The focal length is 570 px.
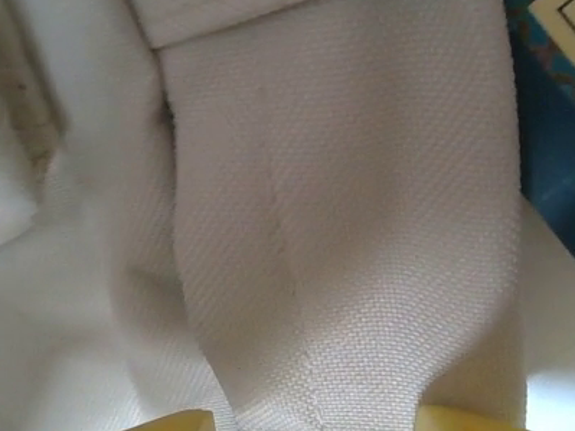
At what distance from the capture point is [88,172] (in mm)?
102

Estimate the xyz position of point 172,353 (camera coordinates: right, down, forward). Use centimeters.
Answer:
(-2.2, 2.6, 10.8)

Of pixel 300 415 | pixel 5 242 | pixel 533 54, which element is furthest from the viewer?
pixel 5 242

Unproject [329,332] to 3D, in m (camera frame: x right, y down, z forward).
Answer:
(0.006, 0.017, 0.085)

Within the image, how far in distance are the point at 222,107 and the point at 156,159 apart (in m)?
0.016

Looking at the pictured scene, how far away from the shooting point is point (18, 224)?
0.107 m

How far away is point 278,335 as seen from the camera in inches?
3.42

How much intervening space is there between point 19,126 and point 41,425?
0.089m

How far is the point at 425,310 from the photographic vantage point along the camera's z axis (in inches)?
3.15

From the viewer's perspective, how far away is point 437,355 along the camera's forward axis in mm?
81

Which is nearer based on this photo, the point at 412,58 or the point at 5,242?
the point at 412,58

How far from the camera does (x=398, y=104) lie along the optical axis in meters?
0.072

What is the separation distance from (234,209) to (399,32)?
3.3 centimetres

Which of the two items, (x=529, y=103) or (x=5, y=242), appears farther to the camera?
(x=5, y=242)

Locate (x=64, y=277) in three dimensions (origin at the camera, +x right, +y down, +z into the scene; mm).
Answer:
(-47, 13, 120)

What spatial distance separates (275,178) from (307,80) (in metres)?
0.014

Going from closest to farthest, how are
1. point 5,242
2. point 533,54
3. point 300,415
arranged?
point 533,54 < point 300,415 < point 5,242

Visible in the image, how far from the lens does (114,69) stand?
8.9 centimetres

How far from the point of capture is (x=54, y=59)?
94mm

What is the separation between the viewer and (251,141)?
0.262 ft

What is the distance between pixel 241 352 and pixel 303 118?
1.49 inches
